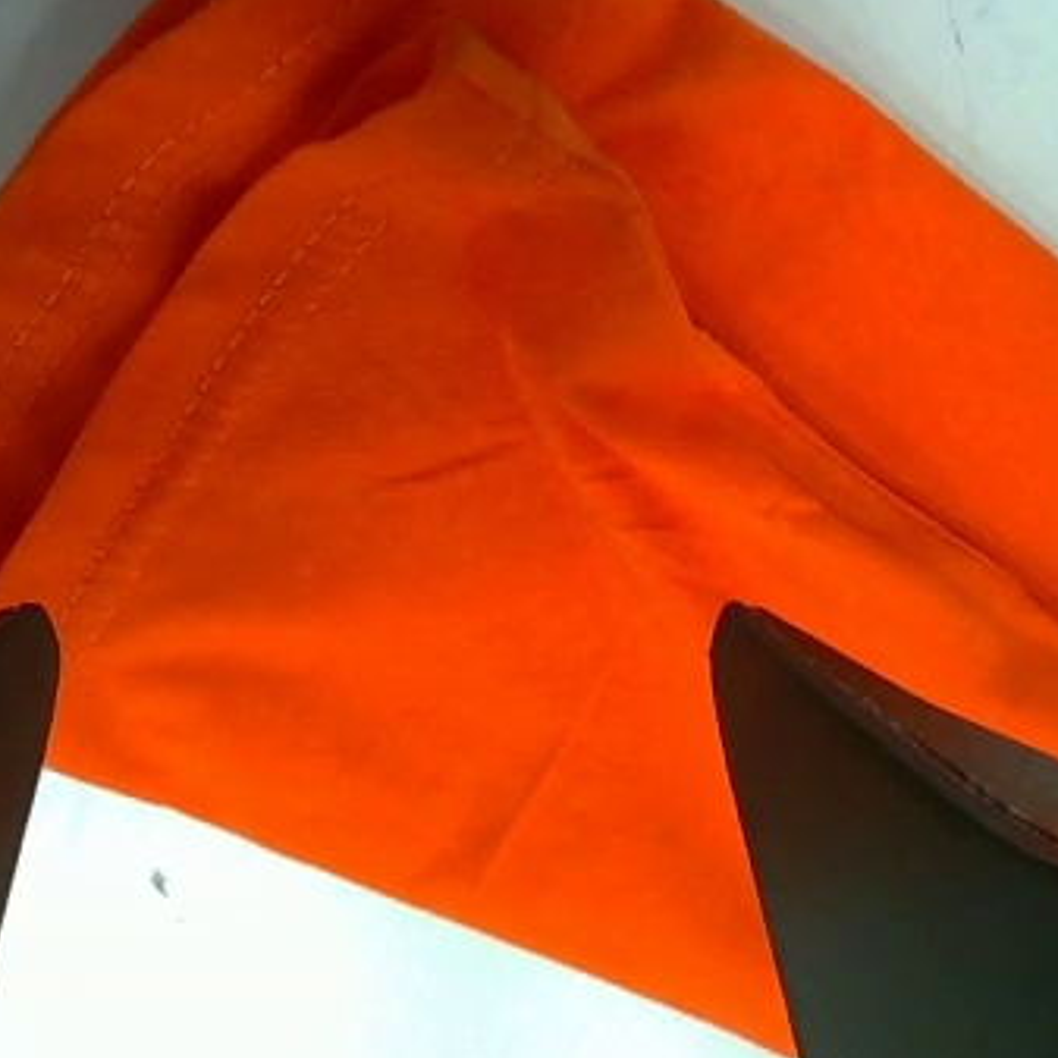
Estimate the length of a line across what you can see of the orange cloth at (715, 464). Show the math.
Physical span ≈ 15.7 cm
Edges: (461, 919), (899, 135)
Span in pixels = √((899 − 461)² + (919 − 135)²) = 898 px
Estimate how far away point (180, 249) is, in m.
0.176
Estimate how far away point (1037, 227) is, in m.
0.199
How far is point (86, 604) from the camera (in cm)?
19.2
